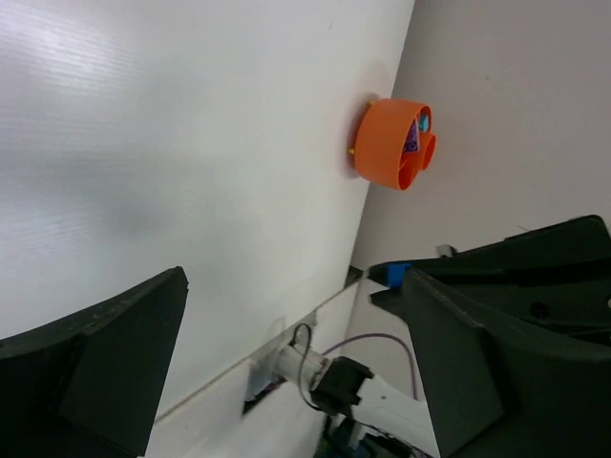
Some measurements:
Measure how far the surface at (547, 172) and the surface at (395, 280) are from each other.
64.0 cm
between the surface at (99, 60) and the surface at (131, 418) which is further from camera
the surface at (99, 60)
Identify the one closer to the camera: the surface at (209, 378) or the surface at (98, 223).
the surface at (98, 223)
